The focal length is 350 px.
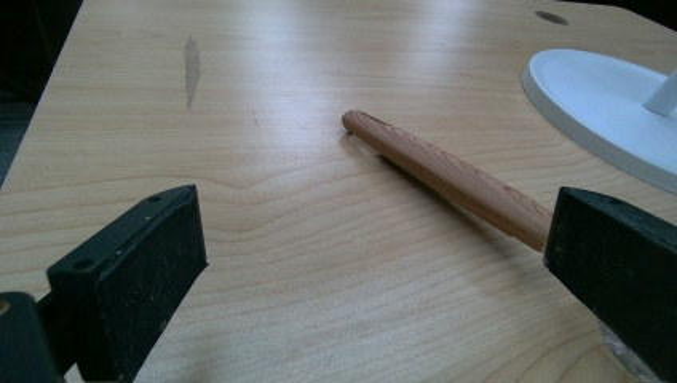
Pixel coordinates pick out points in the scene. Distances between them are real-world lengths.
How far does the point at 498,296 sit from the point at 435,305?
0.097 ft

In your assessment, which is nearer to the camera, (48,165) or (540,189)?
(48,165)

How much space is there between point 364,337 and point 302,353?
0.022m

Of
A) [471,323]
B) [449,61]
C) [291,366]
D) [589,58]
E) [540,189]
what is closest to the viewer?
[291,366]

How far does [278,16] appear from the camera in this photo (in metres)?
0.306

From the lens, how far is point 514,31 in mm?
406

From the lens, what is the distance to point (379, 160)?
0.620 feet

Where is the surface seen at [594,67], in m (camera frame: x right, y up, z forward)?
(0.243, 0.118, 0.326)

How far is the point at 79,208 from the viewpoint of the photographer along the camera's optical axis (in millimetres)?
136

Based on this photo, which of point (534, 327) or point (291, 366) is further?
point (534, 327)

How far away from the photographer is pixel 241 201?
0.152 meters

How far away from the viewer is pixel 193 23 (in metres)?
0.268

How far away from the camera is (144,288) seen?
0.065 m

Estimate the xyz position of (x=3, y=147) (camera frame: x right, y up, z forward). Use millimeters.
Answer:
(-997, 132, 1026)

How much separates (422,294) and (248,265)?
0.068 metres

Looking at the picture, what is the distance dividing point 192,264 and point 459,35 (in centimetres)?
36.4

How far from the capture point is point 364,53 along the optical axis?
285 millimetres
